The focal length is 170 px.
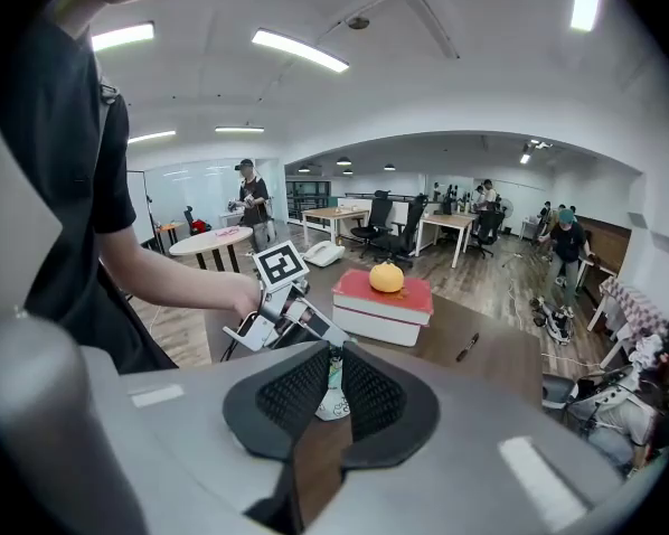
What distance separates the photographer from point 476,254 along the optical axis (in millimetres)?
2963

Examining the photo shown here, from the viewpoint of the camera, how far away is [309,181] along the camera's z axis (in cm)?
547.1

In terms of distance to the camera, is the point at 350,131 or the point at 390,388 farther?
the point at 350,131

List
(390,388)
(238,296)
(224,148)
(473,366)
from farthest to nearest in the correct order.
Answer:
1. (224,148)
2. (473,366)
3. (238,296)
4. (390,388)

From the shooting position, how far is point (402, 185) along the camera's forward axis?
4.770 metres

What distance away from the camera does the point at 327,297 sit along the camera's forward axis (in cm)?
68.9

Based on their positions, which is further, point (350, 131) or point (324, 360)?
point (350, 131)

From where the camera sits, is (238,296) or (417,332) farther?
(417,332)

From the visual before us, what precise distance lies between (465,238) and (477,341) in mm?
3543

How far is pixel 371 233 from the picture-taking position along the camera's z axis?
2.801 m

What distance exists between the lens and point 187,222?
145.13 inches

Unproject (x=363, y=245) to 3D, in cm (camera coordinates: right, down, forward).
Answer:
(57.9, -44.4, 336.6)

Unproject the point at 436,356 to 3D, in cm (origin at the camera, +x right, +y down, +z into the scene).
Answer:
(28.5, 25.2, 39.9)

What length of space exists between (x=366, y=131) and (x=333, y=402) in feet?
12.351

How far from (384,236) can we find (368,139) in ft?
6.455

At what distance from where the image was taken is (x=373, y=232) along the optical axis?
2840mm

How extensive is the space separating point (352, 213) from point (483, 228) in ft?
8.805

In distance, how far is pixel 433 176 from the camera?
4216 millimetres

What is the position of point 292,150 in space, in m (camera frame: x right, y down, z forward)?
(-1.286, -3.523, 4.396)

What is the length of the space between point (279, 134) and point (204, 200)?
9.843 feet

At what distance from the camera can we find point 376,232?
2.801 m

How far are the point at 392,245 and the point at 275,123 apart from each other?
5.077m

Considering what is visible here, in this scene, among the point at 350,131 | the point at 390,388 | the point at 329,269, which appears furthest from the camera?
the point at 350,131
